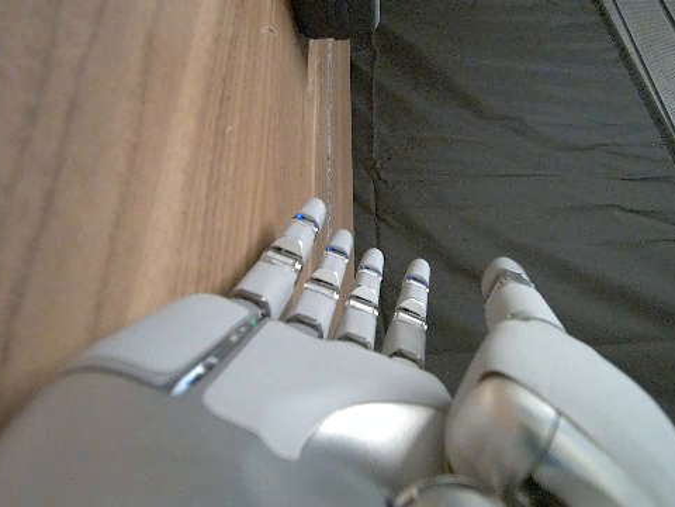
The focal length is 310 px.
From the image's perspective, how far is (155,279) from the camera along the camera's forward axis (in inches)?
4.17

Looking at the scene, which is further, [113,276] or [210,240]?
[210,240]

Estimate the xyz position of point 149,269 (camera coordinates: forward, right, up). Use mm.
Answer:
(104, -57, -5)

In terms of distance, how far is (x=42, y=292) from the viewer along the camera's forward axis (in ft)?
0.245

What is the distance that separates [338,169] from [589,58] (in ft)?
2.868

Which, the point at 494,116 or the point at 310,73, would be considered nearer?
the point at 310,73

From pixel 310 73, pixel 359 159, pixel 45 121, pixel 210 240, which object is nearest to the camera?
pixel 45 121

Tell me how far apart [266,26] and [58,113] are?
0.196 meters

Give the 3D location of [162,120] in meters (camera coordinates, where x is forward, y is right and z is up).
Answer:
(0.118, -0.059, 0.042)

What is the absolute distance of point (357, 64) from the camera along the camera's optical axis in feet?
3.008

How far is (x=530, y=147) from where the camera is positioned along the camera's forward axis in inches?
27.87

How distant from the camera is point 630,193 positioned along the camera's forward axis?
0.629 meters

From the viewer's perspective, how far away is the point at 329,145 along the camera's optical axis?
0.448m

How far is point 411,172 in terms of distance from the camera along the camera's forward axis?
2.341ft

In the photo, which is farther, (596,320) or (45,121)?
(596,320)

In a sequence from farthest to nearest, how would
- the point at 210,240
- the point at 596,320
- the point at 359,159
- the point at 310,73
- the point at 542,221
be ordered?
the point at 359,159 > the point at 542,221 > the point at 596,320 > the point at 310,73 > the point at 210,240

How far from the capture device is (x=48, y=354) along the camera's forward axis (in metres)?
0.074

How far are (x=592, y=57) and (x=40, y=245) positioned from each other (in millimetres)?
1205

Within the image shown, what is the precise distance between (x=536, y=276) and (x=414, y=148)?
0.384 metres

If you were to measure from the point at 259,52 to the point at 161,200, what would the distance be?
15.0cm

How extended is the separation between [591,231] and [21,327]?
79.9cm

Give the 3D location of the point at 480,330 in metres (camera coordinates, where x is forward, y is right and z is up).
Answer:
(0.540, 0.263, -0.130)

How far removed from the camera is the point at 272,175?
0.712 feet
